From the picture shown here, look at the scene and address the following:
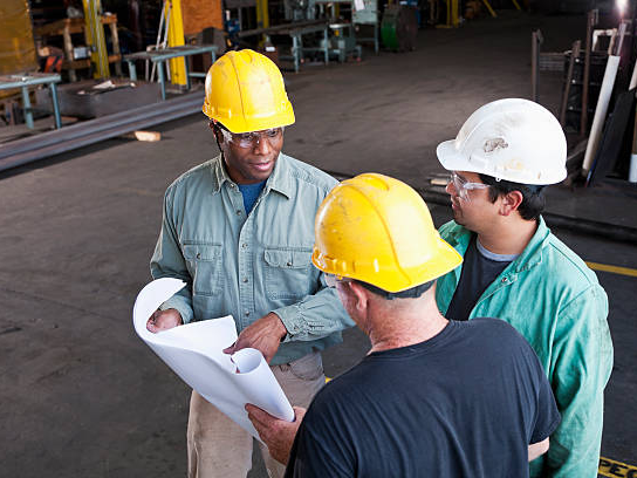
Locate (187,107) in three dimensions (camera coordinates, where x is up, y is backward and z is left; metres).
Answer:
(2.32, -11.60, 2.29)

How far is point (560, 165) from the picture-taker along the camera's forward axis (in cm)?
210

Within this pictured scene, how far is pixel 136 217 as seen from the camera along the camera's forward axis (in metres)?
7.00

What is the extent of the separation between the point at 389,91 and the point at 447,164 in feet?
35.7

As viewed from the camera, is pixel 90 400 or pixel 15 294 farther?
pixel 15 294

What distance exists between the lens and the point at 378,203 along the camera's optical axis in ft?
4.95

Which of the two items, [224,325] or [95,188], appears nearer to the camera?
[224,325]

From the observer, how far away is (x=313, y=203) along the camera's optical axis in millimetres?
2461

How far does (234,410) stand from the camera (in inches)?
80.9

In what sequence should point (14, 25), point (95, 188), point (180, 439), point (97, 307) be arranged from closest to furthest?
1. point (180, 439)
2. point (97, 307)
3. point (95, 188)
4. point (14, 25)

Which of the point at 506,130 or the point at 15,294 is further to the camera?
the point at 15,294

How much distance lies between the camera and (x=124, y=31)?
597 inches

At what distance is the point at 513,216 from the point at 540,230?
9cm

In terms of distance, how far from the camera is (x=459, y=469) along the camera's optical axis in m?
1.44

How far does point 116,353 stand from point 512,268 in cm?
330

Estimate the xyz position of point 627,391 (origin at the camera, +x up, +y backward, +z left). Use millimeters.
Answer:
(-911, -3941, -1840)

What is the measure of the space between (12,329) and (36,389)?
0.90m

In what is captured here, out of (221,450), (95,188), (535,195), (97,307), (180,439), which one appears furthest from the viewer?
(95,188)

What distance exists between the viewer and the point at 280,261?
240cm

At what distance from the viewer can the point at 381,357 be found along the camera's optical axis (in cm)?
142

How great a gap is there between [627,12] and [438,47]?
9238mm

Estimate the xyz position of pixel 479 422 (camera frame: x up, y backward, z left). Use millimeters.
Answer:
(-398, -1433, -349)

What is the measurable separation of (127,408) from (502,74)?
1141 centimetres
